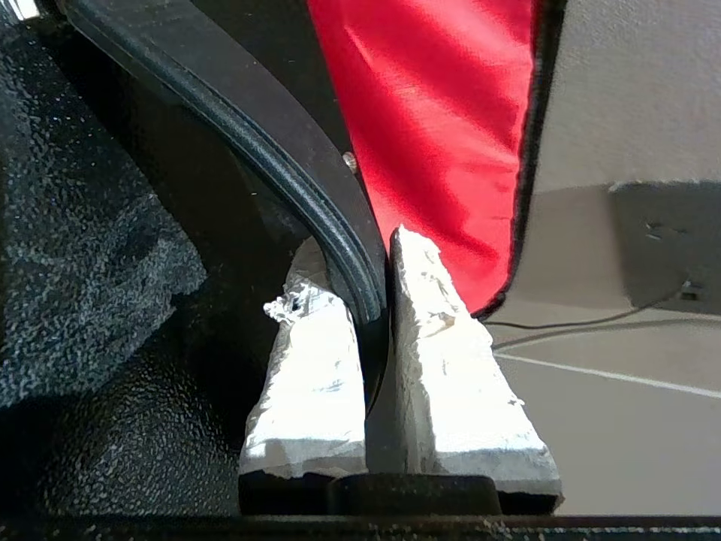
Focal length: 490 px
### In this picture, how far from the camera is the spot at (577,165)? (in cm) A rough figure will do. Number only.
33

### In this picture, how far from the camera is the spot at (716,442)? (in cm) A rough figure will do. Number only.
58

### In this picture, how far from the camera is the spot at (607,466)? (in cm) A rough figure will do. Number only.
62

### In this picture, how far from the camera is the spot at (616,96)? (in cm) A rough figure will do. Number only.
27

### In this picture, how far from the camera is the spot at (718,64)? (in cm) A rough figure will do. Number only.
24

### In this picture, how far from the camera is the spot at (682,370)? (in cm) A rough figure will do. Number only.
57

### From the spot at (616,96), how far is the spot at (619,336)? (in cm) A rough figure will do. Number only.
33

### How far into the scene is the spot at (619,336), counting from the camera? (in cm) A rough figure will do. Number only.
53

